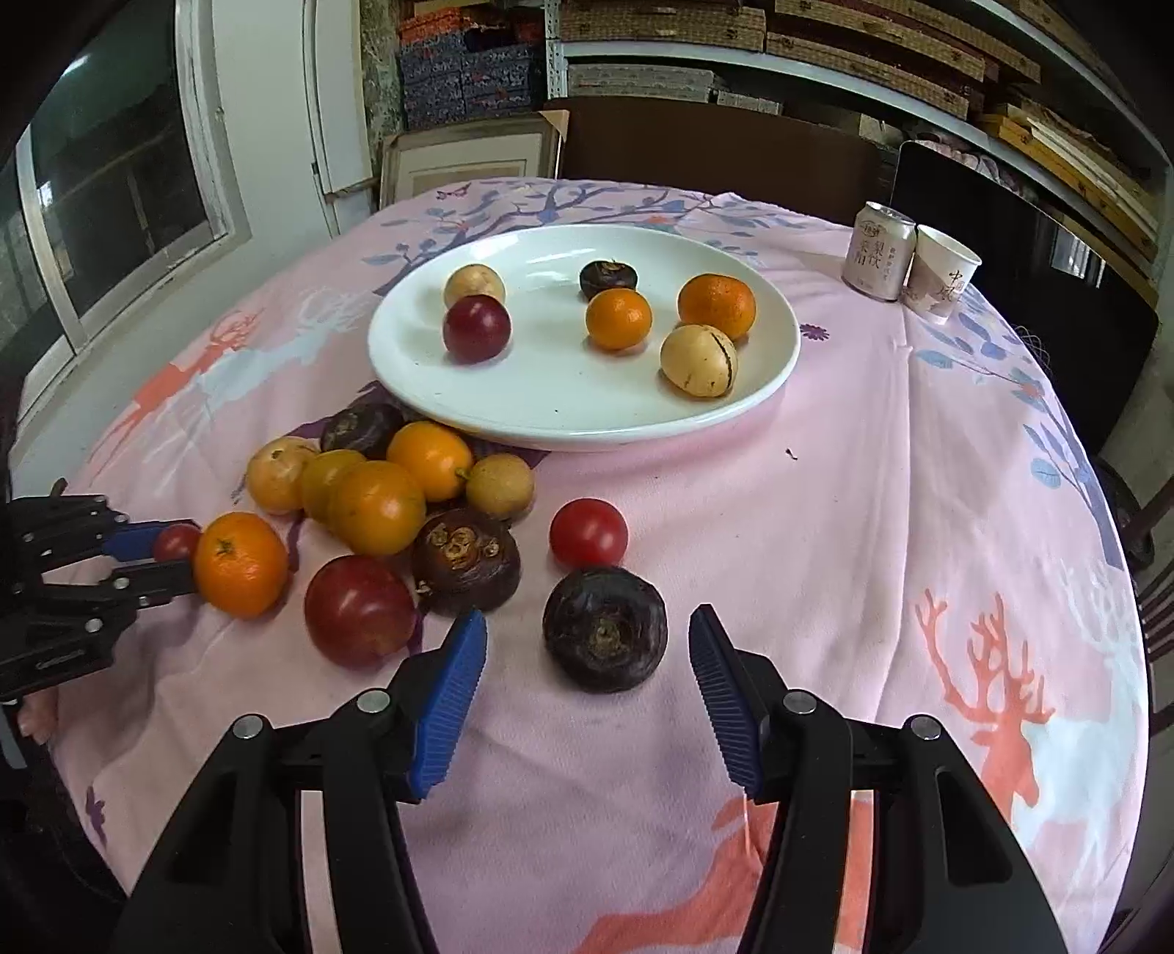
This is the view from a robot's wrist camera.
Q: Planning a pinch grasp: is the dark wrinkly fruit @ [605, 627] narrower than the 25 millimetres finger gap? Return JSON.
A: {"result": false}
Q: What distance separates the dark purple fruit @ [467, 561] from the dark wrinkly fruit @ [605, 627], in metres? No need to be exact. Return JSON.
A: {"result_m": 0.05}
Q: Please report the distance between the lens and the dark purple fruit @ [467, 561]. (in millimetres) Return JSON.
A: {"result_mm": 154}
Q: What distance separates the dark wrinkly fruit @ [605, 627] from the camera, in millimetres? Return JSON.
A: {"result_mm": 138}
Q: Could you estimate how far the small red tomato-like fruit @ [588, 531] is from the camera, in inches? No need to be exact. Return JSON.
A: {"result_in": 6}
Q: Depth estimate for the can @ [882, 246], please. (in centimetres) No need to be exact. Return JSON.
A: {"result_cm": 30}
